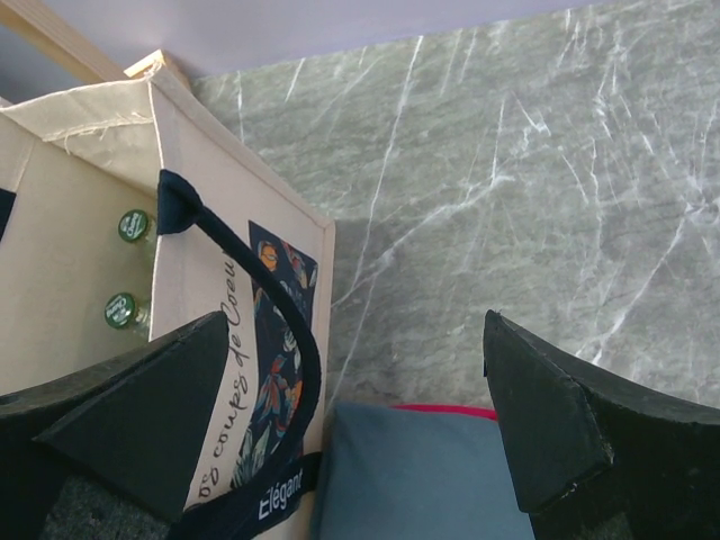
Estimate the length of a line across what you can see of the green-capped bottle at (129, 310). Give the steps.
True size ≈ 2.5 cm
Edge pixels: (124, 329), (134, 296)
Size in the image = √((134 - 124)² + (329 - 296)²) = 34 px
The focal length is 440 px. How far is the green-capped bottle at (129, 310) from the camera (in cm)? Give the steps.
Depth = focal length · true size / size in the image = 440 · 2.5 / 34 = 32.4 cm
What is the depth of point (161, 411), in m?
0.104
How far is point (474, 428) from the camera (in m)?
0.351
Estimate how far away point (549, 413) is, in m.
0.092
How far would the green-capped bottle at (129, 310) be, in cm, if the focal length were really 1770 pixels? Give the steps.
Depth = focal length · true size / size in the image = 1770 · 2.5 / 34 = 130.1 cm
